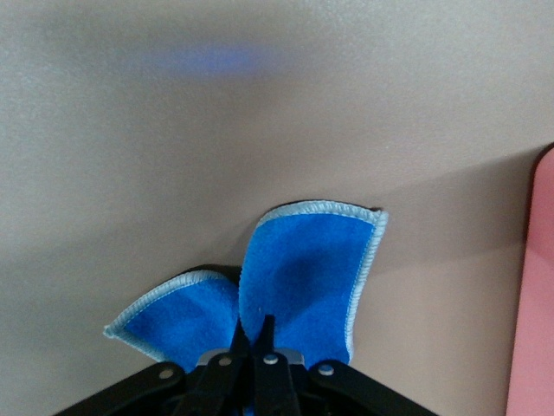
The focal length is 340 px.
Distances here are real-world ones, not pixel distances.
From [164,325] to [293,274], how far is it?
7.7 centimetres

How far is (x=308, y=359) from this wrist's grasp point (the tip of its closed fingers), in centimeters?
3.5

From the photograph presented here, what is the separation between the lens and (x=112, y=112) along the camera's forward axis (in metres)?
0.130

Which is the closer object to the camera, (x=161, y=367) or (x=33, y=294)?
(x=161, y=367)

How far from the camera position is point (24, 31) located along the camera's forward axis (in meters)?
0.115

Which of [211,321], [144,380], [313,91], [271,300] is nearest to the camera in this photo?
[144,380]

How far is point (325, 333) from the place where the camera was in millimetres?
175

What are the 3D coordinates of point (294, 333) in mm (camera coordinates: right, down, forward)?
(8, 62, 166)

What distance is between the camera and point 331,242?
0.521ft

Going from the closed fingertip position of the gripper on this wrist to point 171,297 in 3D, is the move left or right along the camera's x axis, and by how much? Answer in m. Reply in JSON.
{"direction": "left", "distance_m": 0.044}

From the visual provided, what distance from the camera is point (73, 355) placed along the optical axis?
0.198 meters

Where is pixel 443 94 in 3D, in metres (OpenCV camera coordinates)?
(0.067, -0.046, 0.135)

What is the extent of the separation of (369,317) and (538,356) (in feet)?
0.290

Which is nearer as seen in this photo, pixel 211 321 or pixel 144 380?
pixel 144 380

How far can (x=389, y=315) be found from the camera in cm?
19.7

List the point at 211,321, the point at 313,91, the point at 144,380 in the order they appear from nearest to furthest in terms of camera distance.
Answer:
the point at 144,380
the point at 313,91
the point at 211,321

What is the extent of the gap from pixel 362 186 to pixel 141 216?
4.03 inches

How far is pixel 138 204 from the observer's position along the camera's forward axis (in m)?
0.151

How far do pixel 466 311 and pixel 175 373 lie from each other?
0.564 ft

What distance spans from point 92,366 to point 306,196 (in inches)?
6.70

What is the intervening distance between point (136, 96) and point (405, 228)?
0.135 metres

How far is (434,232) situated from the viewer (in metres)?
0.169

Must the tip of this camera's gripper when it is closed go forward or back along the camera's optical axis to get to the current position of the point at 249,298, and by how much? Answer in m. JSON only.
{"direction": "back", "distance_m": 0.021}

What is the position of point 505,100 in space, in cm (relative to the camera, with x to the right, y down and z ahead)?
(9.4, -4.5, 13.8)

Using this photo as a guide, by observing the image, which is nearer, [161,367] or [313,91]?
[161,367]

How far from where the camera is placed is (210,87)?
128 millimetres

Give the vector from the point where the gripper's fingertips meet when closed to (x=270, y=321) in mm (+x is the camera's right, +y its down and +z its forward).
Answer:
(7, -10, -13)
